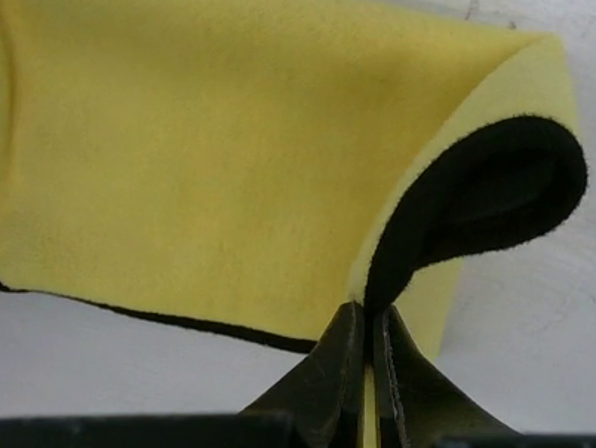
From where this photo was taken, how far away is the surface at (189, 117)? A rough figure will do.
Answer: Its depth is about 22 cm.
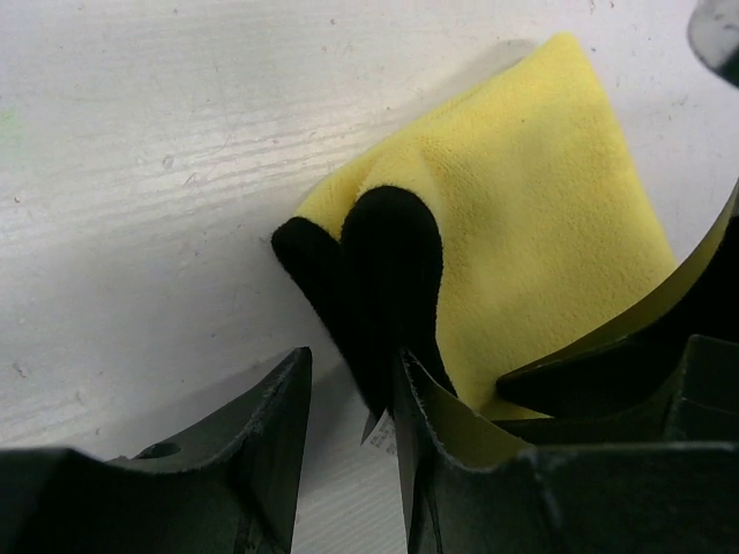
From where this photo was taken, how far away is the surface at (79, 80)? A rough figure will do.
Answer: Its depth is about 12 cm.
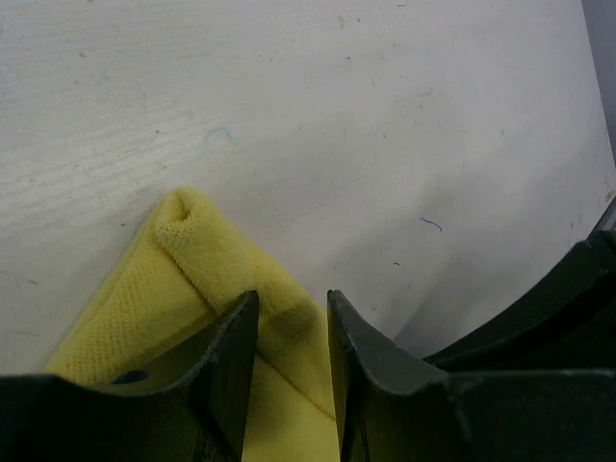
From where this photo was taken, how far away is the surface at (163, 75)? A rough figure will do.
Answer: Its depth is about 15 cm.
